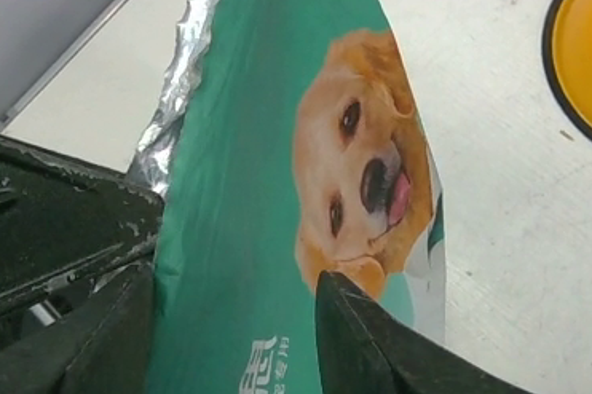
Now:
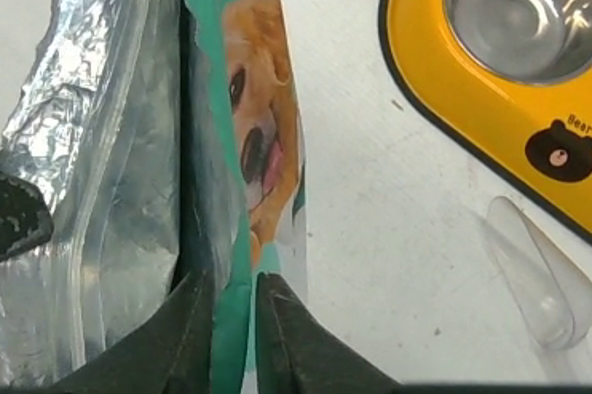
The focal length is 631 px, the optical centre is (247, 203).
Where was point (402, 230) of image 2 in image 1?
[576, 269]
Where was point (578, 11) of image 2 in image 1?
out of view
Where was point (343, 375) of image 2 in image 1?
on the gripper
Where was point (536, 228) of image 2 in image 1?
out of view
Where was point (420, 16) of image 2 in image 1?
[588, 39]
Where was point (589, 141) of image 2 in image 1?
out of view
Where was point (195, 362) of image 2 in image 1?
on the gripper
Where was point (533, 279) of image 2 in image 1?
out of view
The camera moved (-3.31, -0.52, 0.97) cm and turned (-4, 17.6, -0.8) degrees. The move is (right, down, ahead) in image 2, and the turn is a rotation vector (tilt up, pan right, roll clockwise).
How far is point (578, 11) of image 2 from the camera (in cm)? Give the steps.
Same point in image 1: out of view, so can't triangulate
Depth by eye ≈ 51.4 cm
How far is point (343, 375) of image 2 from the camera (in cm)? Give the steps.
Same point in image 1: it moves with the camera, so can't triangulate
Depth by eye ≈ 8.4 cm
